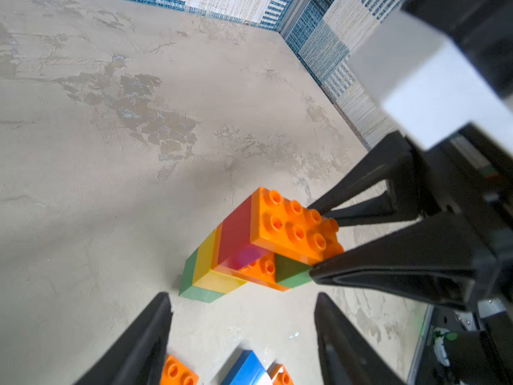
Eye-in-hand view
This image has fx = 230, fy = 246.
> Does a tool sliding straight from the orange brick at x=177, y=371 to the green brick at x=292, y=271 move toward the image's right edge?
Yes.
> Which of the green brick at x=292, y=271 or the orange brick at x=177, y=371 would a wiper moving upward from the image's bottom border reach sooner?
The orange brick.
> Mirror the photo across its vertical centre line. From the orange brick at x=177, y=371, which way is the green brick at x=292, y=271 now, right or left?
Left.
> In top-left-origin pixel coordinates, would checking whether the y of the green brick at x=292, y=271 exceeds the y of the orange brick at x=177, y=371 return true?
No.
